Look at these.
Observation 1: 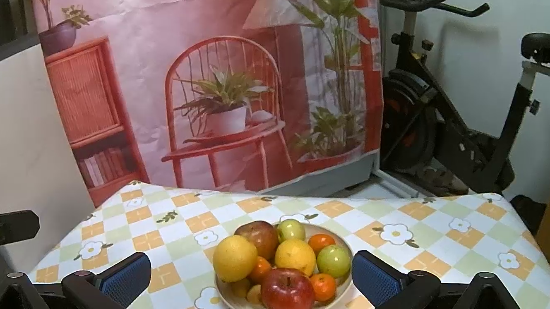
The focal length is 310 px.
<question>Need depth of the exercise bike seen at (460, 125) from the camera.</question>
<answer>92.3 cm</answer>
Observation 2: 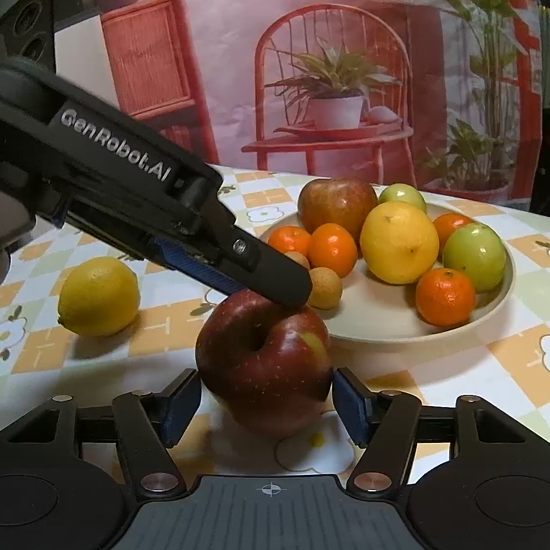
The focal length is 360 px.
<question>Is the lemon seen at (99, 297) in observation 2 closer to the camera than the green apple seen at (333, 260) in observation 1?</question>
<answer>Yes</answer>
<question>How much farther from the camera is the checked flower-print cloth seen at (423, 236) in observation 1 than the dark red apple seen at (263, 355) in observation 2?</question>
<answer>31.9 cm</answer>
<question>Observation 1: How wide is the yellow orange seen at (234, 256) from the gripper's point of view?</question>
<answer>6.3 cm</answer>
